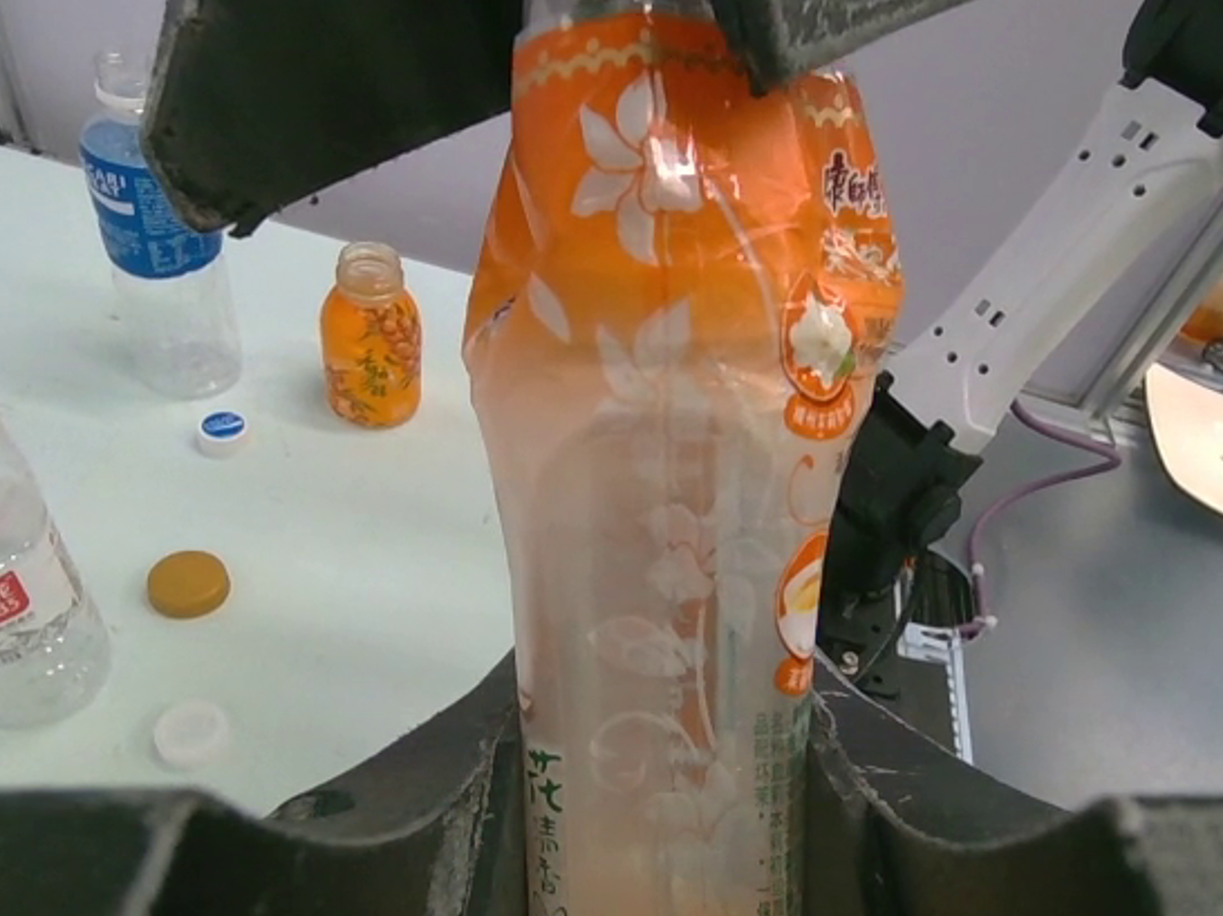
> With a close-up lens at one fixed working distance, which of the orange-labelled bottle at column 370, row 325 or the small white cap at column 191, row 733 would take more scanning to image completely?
the orange-labelled bottle
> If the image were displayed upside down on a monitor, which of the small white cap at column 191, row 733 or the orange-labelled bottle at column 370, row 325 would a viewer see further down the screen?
the orange-labelled bottle
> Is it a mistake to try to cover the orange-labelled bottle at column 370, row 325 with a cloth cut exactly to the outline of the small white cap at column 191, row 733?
yes
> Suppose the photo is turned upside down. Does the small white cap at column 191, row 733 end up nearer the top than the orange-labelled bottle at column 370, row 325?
yes
